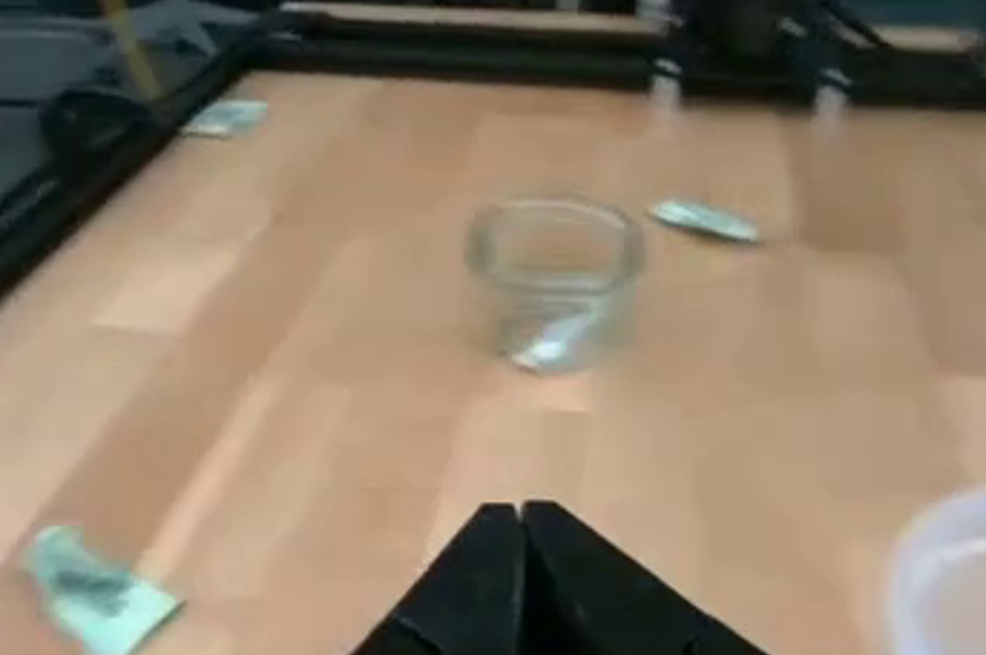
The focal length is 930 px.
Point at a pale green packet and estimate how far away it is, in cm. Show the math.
Position in the image: (107, 607)
Opposite edges: (65, 631), (114, 563)
Span in the image = √((114 − 65)² + (631 − 563)²) = 84 px
Real span ≈ 2.6 cm
Depth = focal length × real span ÷ span in the image = 930 × 2.6 ÷ 84 = 28.8 cm
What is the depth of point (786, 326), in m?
0.42
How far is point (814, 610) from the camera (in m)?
0.29
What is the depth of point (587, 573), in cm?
8.5
